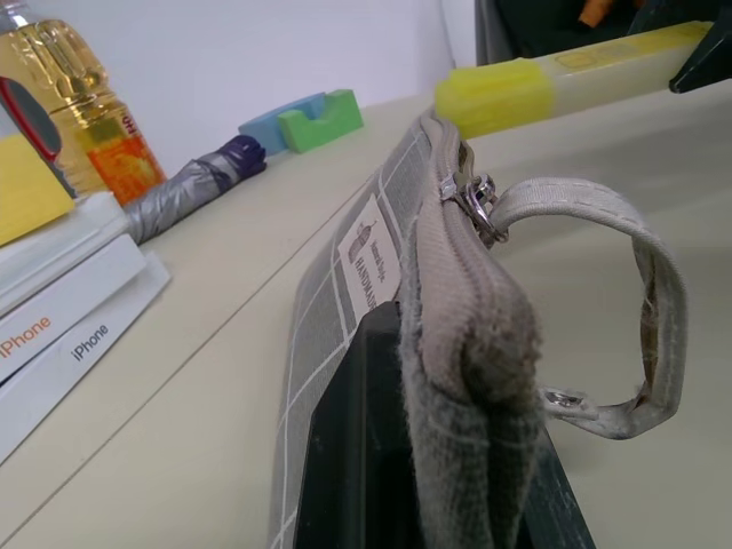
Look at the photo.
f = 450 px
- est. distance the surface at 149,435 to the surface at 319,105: 511 millimetres.
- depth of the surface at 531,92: 156 millimetres.
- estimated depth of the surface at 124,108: 512 millimetres.
